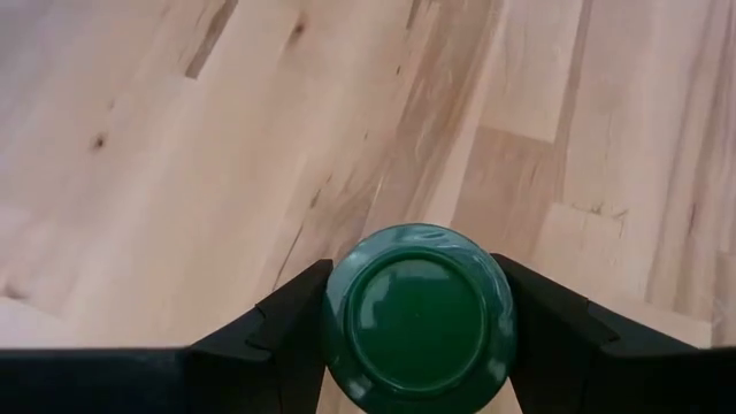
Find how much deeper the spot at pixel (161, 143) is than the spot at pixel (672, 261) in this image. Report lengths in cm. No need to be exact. 3
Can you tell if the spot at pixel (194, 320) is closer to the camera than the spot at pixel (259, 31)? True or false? true
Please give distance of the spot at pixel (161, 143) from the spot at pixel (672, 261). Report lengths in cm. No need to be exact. 28
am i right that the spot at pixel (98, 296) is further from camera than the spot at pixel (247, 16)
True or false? false
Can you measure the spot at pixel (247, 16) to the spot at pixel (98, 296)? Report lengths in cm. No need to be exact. 18
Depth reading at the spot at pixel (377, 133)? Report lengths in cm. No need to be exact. 21
